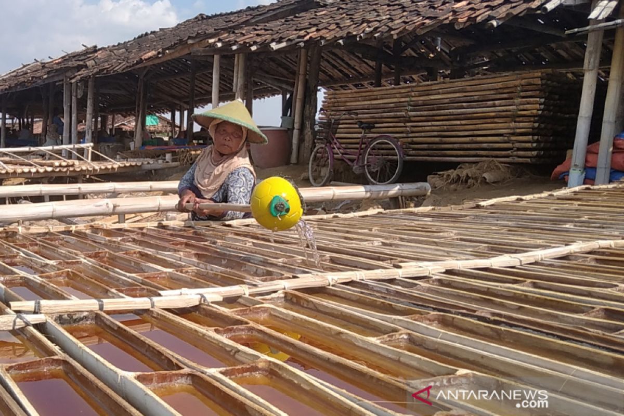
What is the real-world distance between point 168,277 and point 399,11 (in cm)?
706

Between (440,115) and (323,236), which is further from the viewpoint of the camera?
(440,115)

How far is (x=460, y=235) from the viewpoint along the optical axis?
3.22m

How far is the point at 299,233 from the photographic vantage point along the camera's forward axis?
2.94 m

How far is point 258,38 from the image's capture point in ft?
31.2

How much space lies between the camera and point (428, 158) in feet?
28.6

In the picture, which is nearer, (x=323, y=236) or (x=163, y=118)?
(x=323, y=236)

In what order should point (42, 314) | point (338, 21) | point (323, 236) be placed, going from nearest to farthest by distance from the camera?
point (42, 314), point (323, 236), point (338, 21)

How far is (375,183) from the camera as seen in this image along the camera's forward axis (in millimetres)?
8805

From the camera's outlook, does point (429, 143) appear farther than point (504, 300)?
Yes

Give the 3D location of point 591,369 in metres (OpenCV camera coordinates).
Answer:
(0.66, 0.38, 1.30)

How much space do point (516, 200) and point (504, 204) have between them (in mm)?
264

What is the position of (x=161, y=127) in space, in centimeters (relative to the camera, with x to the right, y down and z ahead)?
(-777, -417, 2861)

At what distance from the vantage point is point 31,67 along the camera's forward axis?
1983cm

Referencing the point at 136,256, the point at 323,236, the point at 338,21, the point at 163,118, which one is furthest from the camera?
the point at 163,118

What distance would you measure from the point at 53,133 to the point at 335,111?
1244 cm

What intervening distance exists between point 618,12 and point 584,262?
5.62 meters

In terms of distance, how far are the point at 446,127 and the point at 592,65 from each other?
7.29ft

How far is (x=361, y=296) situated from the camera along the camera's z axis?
196 cm

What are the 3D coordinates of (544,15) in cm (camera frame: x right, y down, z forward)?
(345, -286, 823)

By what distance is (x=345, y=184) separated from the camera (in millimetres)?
9234

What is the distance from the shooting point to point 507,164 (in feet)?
25.8

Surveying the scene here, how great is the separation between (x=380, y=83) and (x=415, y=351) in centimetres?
1003
